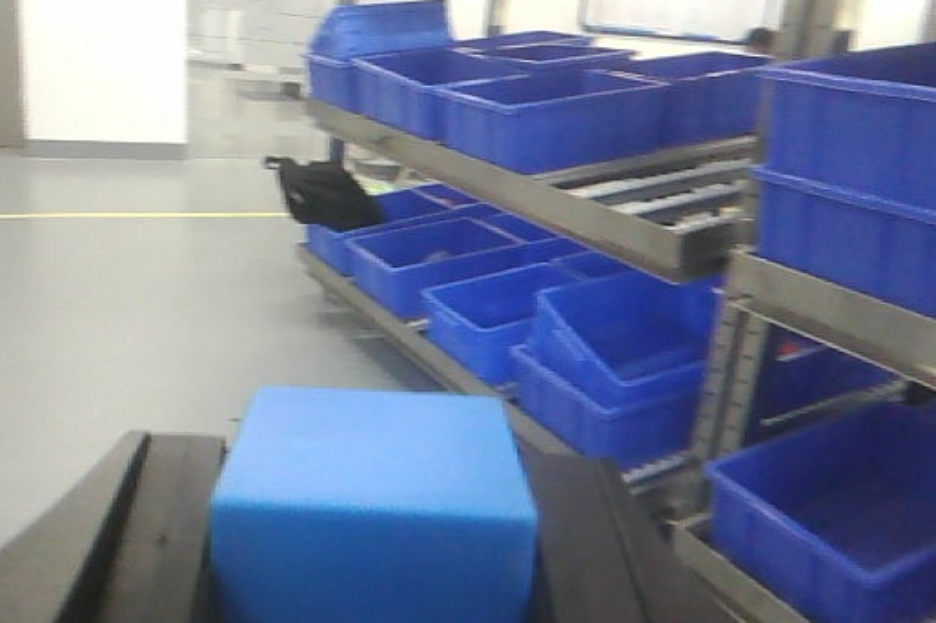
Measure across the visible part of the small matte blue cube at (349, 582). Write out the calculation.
Physical span ~ 3.2 cm
Opposite edges: (218, 576), (529, 591)
Span in the image = sqrt((529 - 218)**2 + (591 - 576)**2) = 311 px
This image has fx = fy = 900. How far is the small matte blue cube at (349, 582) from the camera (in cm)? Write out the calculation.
Distance = focal length * physical span / span in the image = 900 * 3.2 / 311 = 9.3 cm
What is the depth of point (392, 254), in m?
2.822
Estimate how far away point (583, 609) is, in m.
0.086
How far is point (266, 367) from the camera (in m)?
2.716
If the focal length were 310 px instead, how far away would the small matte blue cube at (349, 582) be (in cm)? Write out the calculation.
Distance = focal length * physical span / span in the image = 310 * 3.2 / 311 = 3.2 cm
